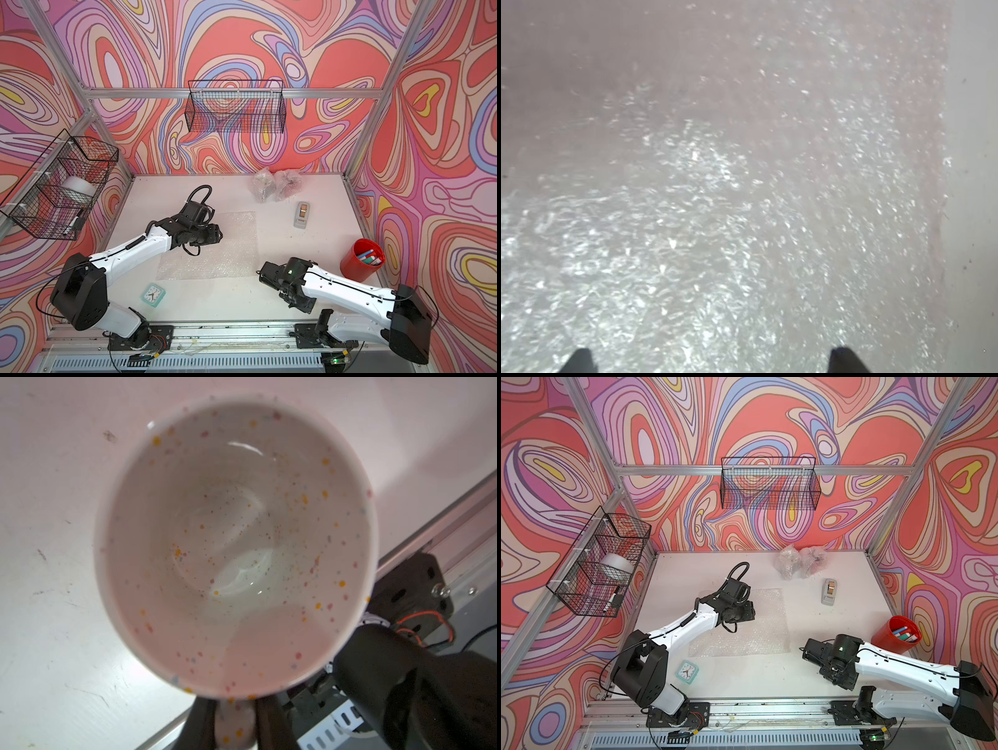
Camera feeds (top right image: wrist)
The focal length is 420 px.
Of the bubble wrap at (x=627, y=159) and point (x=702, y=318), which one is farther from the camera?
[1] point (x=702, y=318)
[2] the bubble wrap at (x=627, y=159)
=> [1] point (x=702, y=318)
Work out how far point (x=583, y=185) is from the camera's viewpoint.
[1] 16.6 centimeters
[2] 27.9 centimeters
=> [1] 16.6 centimeters
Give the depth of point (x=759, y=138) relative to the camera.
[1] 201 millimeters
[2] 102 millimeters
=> [1] 201 millimeters
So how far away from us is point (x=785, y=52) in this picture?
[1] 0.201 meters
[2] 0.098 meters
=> [1] 0.201 meters
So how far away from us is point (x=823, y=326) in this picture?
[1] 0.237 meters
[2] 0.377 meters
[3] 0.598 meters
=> [1] 0.237 meters
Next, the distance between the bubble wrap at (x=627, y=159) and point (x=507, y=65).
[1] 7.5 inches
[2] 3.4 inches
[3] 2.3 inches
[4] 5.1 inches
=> [3] 2.3 inches
